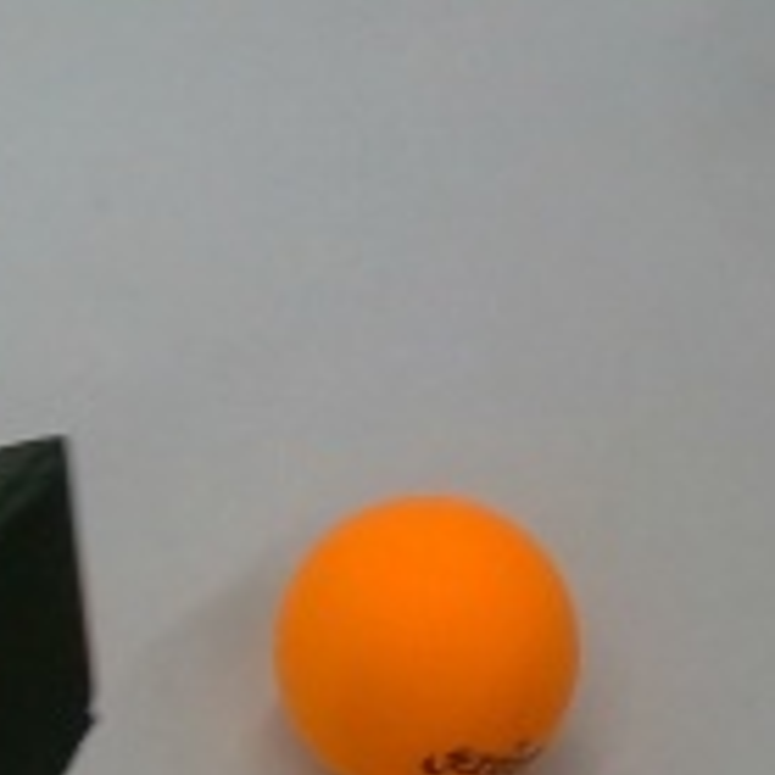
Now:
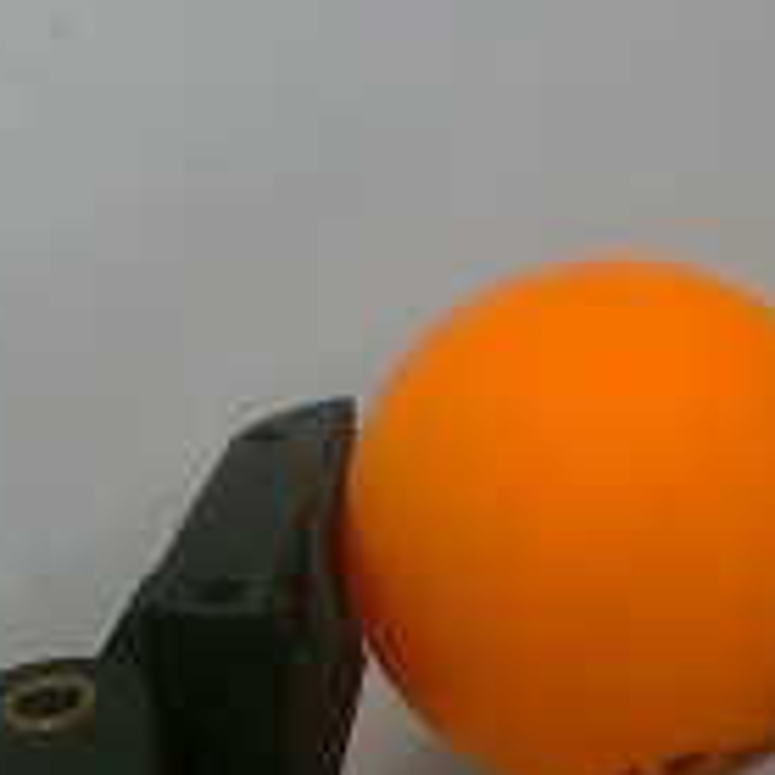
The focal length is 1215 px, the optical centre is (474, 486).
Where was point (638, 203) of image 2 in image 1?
[515, 351]
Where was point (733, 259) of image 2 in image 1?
[582, 395]
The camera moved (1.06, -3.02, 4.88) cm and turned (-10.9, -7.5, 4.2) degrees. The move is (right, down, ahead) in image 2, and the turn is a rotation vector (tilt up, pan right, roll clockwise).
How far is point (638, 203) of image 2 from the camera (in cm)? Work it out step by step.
Match in image 1: (515, 351)
Lens distortion: small
With the camera's turn undone = (515, 351) rotated by (10.9, 7.5, -4.2) degrees = (662, 97)
Shift in y = 97 - 203 = -106 px
Pixels from centre = 97 - 486 = -389 px
Depth = (focal length × move down - pixels from centre × move ahead) / shift = (1215 × (-3.02) - (-389) × 4.88) / (-106) = (-3669.3 - (-1898.32)) / (-106) = -1770.98 / (-106) = 16.7 cm
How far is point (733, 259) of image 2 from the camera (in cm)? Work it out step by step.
Match in image 1: (582, 395)
Lens distortion: small
With the camera's turn undone = (582, 395) rotated by (10.9, 7.5, -4.2) degrees = (736, 137)
Shift in y = 137 - 259 = -122 px
Pixels from centre = 137 - 486 = -349 px
Depth = (focal length × move down - pixels from centre × move ahead) / shift = (1215 × (-3.02) - (-349) × 4.88) / (-122) = (-3669.3 - (-1703.12)) / (-122) = -1966.18 / (-122) = 16.1 cm
